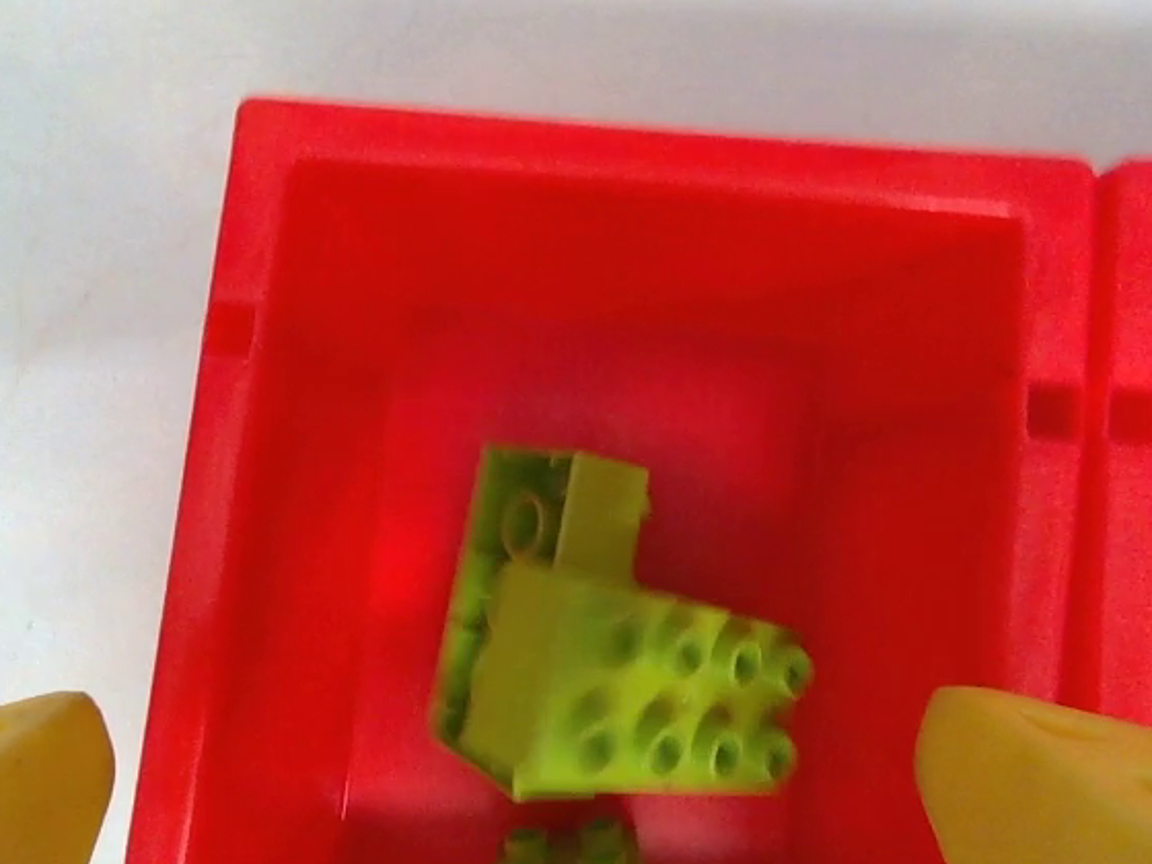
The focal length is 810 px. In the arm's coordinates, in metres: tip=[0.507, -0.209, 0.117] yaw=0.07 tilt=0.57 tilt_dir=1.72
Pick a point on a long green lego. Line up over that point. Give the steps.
Long green lego: pixel (566, 511)
Spot straight below the gripper: (522, 679)
Gap right in the picture ≈ 0.008 m
Gap up in the picture ≈ 0.027 m
Picture right, in the arm's axes = (cos(yaw), sin(yaw)) = (cos(0.07), sin(0.07)) = (0.998, 0.070)
Picture up, in the arm's axes = (-sin(yaw), cos(yaw)) = (-0.070, 0.998)
Move = gap right · picture right + gap up · picture up = 0.008 · (0.998, 0.070) + 0.027 · (-0.070, 0.998) = (0.006, 0.028) m
New position = tip + move = (0.507, -0.209) + (0.006, 0.028) = (0.513, -0.181) m
Distance to move = √(0.006² + 0.028²) = 0.029 m
Lined up to begin with (within 0.02 m)? 0.029 ≥ 0.02, so no
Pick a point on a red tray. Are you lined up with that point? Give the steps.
Red tray: pixel (832, 340)
Spot straight below the gripper: (522, 679)
Gap right in the picture ≈ 0.066 m
Gap up in the picture ≈ 0.063 m
Picture right, in the arm's axes = (cos(yaw), sin(yaw)) = (cos(0.07), sin(0.07)) = (0.998, 0.070)
Picture up, in the arm's axes = (-sin(yaw), cos(yaw)) = (-0.070, 0.998)
Move = gap right · picture right + gap up · picture up = 0.066 · (0.998, 0.070) + 0.063 · (-0.070, 0.998) = (0.061, 0.067) m
New position = tip + move = (0.507, -0.209) + (0.061, 0.067) = (0.568, -0.142) m
Distance to move = √(0.061² + 0.067²) = 0.091 m
Lined up (within 0.02 m)? 0.091 ≥ 0.02, so no
